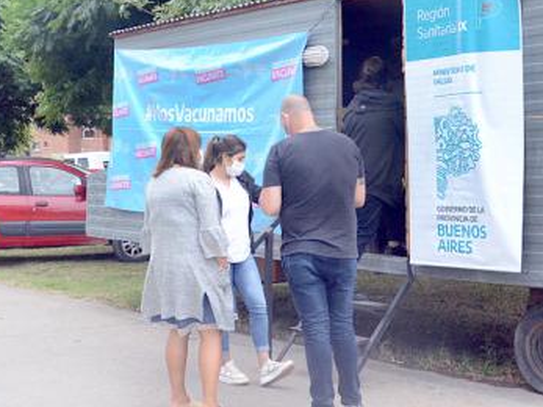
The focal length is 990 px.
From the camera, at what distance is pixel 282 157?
5.73m

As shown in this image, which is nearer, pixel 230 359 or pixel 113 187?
pixel 230 359

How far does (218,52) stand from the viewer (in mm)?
8609

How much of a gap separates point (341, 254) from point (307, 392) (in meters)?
1.42

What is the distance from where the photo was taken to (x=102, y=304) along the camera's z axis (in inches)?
408

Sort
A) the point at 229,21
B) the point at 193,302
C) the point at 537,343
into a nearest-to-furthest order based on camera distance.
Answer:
1. the point at 193,302
2. the point at 537,343
3. the point at 229,21

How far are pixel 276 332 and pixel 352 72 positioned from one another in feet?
9.22

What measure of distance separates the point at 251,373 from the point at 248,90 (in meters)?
2.46

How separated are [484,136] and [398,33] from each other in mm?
3615

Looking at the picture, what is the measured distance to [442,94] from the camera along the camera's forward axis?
6680 millimetres

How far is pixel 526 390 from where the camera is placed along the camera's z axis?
6.75 m

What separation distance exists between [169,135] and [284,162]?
0.68 m

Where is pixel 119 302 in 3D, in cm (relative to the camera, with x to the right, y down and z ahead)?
(-161, 106, 1045)

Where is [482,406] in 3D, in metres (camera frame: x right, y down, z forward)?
(1.28, 1.24, 6.26)

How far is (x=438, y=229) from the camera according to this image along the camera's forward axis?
22.2 ft

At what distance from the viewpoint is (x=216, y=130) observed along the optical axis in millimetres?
8629

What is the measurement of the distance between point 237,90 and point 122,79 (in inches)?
72.7

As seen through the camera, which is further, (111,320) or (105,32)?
(105,32)

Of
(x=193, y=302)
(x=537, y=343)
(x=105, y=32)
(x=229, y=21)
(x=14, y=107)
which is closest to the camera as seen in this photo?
(x=193, y=302)

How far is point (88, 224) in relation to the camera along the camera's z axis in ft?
34.6

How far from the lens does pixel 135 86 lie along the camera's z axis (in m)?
9.64

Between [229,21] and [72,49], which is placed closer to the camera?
[229,21]

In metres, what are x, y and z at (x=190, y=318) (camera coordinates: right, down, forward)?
(-0.46, 0.65, 5.57)
